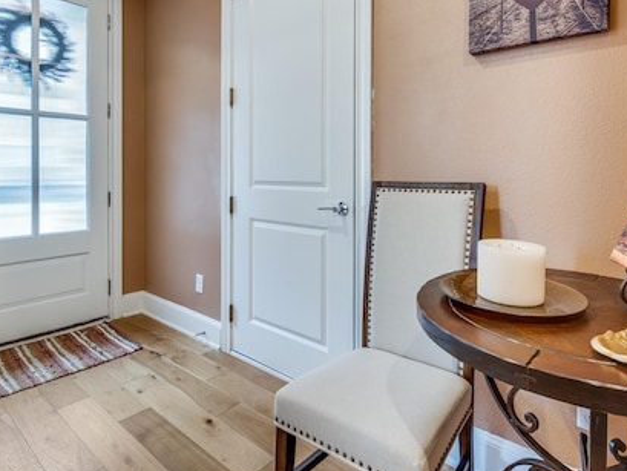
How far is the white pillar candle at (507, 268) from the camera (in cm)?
87.5
